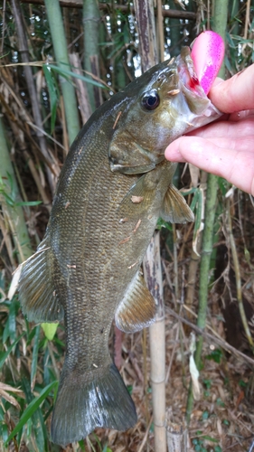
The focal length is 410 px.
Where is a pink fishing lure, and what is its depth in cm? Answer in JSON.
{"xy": [208, 58], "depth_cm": 28.4}
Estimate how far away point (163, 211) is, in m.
0.35
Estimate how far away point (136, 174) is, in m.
0.33
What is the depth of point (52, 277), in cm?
35.6
